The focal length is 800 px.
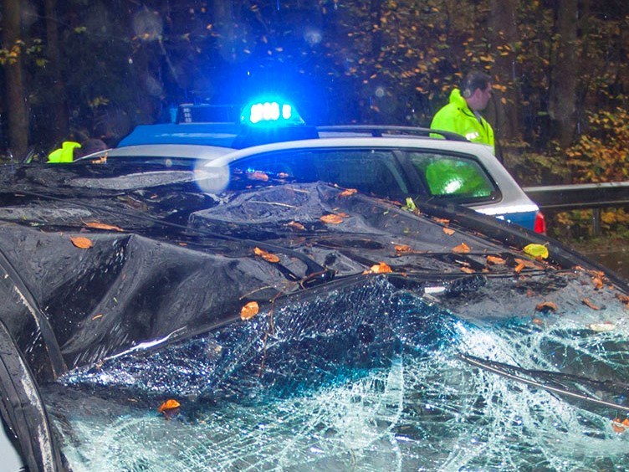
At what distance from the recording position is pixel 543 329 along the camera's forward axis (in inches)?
92.1

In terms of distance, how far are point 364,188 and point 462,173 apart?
0.79m

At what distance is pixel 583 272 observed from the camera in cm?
274

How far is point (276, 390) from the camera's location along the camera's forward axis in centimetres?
200

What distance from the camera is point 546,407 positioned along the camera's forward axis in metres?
2.00

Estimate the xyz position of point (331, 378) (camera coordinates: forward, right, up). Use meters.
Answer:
(2.05, 0.04, -0.36)

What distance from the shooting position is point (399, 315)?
7.22 ft

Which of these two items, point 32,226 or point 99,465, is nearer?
point 99,465

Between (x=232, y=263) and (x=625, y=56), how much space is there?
1563 centimetres

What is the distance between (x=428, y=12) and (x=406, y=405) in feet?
44.4

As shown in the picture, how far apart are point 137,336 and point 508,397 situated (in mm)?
948

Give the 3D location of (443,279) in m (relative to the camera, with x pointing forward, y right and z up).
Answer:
(2.38, 0.38, -0.13)

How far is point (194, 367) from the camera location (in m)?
1.99

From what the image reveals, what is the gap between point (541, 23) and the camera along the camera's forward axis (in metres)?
15.8

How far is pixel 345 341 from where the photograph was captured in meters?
2.14

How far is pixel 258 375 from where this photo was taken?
79.7 inches

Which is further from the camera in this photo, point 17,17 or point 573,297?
point 17,17

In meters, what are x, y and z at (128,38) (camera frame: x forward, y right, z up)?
(14.70, -3.40, 3.60)

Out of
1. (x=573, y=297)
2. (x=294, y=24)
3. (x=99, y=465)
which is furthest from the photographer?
(x=294, y=24)

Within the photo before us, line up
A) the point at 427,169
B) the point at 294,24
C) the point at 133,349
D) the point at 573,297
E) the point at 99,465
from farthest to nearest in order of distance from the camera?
the point at 294,24 > the point at 427,169 > the point at 573,297 > the point at 133,349 > the point at 99,465

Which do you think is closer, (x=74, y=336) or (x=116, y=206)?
(x=74, y=336)

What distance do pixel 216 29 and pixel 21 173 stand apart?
1162 centimetres

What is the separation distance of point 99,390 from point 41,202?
0.96m
